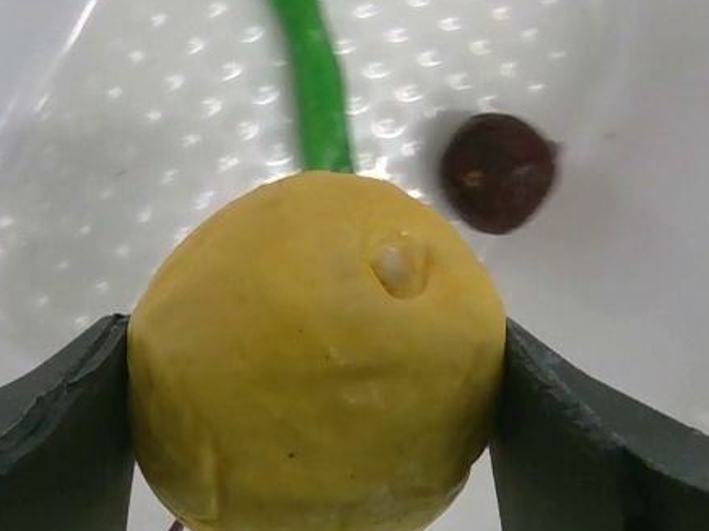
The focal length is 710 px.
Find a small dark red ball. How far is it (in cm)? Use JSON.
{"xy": [498, 171], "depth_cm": 29.6}
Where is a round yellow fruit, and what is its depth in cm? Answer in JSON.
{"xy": [311, 369], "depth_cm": 11.1}
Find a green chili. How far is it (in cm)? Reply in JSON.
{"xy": [298, 26], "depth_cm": 29.8}
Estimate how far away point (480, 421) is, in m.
0.12
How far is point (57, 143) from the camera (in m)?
0.29
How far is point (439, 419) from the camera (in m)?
0.12
